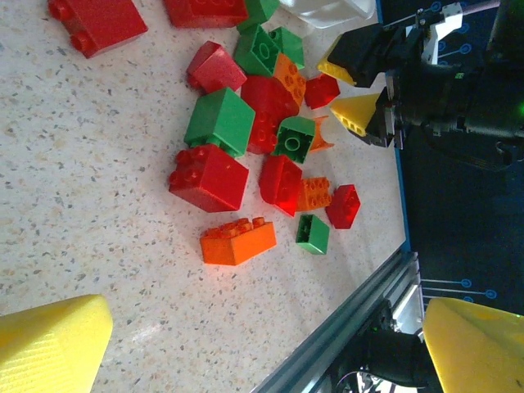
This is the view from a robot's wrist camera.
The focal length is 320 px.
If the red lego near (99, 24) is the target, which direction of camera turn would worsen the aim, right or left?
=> Right
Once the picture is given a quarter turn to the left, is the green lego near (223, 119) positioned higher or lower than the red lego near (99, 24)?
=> Higher
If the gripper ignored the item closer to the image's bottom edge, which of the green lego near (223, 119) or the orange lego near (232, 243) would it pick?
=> The green lego
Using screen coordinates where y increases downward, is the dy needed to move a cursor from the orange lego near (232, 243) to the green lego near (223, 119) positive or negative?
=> Negative
